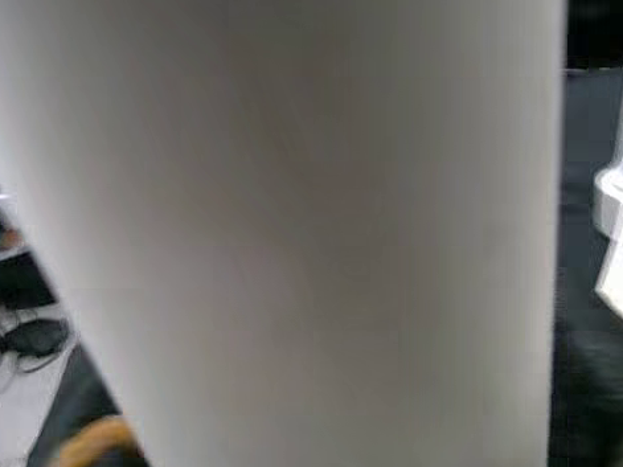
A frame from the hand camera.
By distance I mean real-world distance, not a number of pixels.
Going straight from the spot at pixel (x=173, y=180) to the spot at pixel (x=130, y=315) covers 1.9 cm.
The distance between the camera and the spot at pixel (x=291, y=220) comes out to 5.2 cm.
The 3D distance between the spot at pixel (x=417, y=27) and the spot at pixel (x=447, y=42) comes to 0.3 cm.
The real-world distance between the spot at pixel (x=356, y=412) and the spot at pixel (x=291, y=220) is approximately 2.5 cm.
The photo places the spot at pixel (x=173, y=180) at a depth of 5.2 cm.
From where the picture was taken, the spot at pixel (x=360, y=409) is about 6.1 cm away.
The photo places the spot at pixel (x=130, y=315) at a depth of 6.2 cm.
